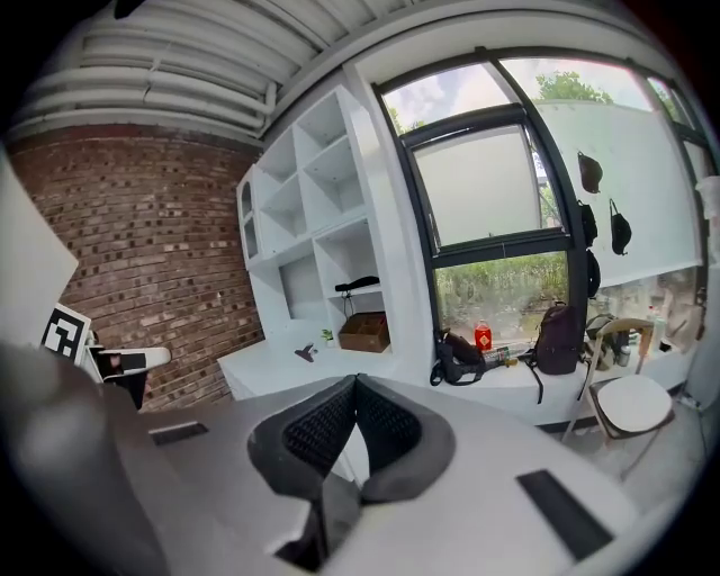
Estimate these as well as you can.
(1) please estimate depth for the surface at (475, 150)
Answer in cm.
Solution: Estimated at 75.8 cm.
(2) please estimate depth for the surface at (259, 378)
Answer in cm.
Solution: Estimated at 56.0 cm.
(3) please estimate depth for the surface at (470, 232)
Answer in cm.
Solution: Estimated at 90.7 cm.
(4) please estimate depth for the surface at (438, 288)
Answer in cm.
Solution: Estimated at 104.5 cm.
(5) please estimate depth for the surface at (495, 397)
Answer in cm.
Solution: Estimated at 62.8 cm.
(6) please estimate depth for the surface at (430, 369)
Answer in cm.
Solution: Estimated at 85.2 cm.
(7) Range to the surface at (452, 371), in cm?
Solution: Maybe 80.4 cm.
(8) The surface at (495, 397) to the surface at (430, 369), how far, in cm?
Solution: I'd say 37.8 cm.
